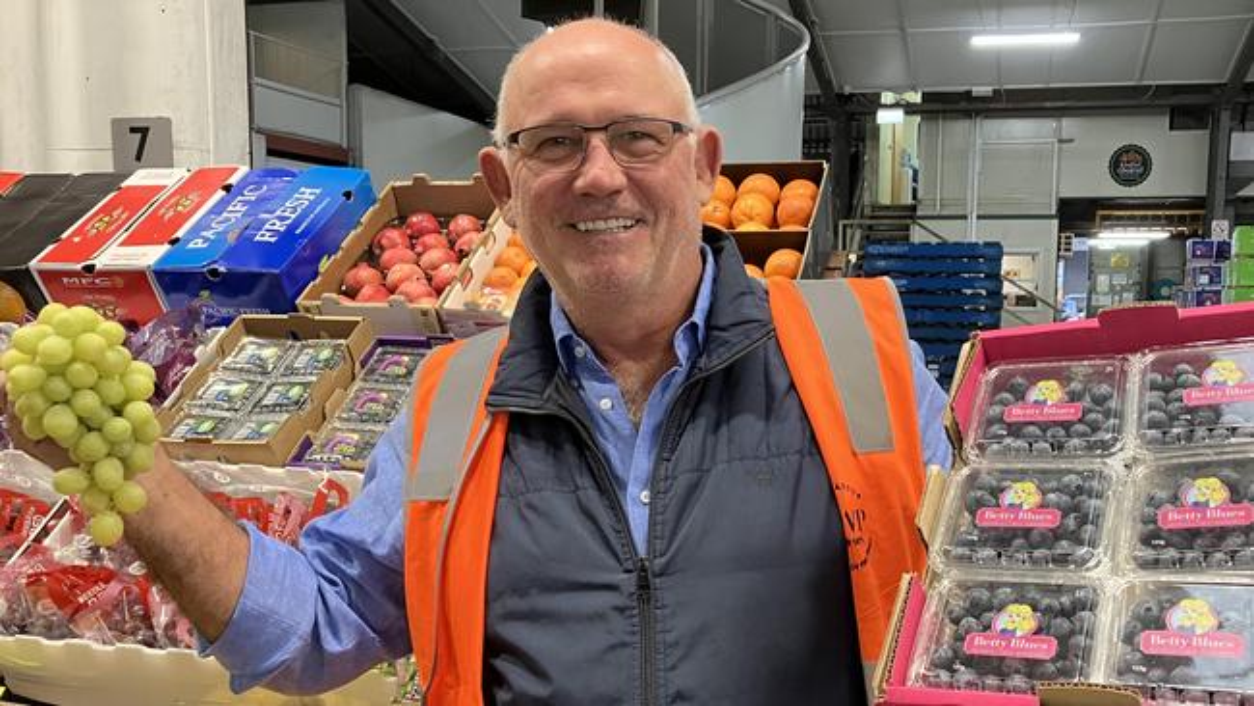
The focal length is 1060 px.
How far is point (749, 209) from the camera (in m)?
3.289
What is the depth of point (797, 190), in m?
3.332
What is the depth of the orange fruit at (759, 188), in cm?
338.9
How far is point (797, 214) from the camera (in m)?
3.246
